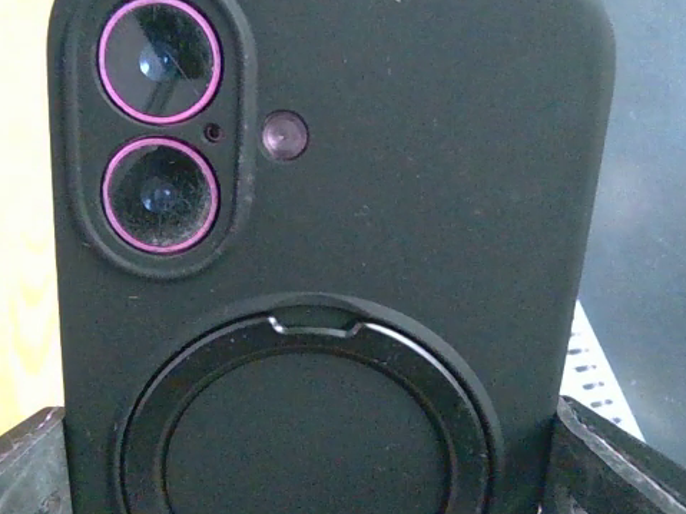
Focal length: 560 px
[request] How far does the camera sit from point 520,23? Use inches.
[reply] 2.8
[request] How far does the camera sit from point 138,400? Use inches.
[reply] 3.0
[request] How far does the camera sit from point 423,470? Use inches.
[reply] 3.3
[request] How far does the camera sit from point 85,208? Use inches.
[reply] 2.8
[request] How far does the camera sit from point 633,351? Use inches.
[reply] 14.9
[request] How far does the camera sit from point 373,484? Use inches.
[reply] 3.3
